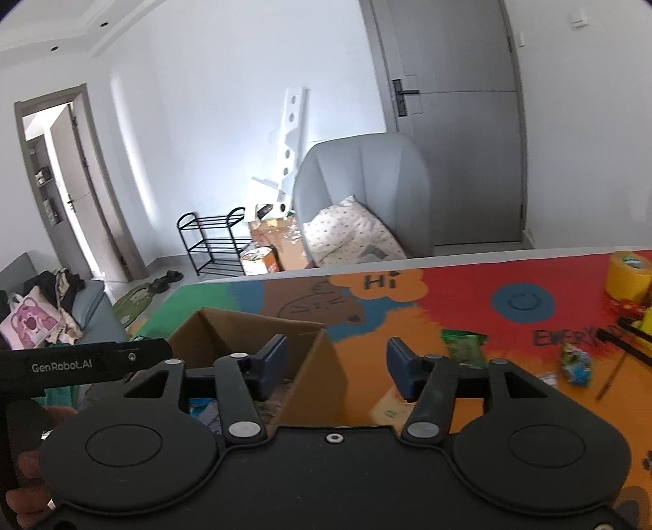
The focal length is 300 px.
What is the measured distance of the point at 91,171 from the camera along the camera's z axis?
204.8 centimetres

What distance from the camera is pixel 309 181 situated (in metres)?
1.01

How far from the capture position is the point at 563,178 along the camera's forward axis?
108.9 cm

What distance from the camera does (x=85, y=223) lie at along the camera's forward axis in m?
2.38

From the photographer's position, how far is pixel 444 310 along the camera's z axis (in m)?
0.39

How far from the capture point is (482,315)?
0.36 meters

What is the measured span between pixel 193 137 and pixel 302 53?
1026mm

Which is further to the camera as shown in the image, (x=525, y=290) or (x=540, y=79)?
(x=540, y=79)

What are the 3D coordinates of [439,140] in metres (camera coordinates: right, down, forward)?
(0.632, -0.777, 1.639)

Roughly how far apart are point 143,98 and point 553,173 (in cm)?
291.4

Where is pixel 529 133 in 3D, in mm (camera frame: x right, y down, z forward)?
(1145, -796, 1391)

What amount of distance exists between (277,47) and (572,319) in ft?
6.62

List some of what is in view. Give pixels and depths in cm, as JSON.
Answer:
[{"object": "grey door", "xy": [457, 122], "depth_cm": 155.7}, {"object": "spotted cushion", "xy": [351, 237], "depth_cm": 96.9}, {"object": "grey armchair", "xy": [367, 179], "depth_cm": 101.7}, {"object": "small green-and-blue packet", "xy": [573, 363], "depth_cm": 22.6}, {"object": "black shoe rack", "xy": [212, 241], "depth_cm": 239.2}, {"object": "green snack packet", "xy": [465, 347], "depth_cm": 28.3}]

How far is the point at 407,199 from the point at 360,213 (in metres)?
0.16

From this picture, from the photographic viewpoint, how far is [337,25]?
1392mm

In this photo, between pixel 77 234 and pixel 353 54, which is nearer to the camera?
pixel 353 54

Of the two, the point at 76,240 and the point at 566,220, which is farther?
the point at 76,240

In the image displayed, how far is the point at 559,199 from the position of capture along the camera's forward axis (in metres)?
1.18
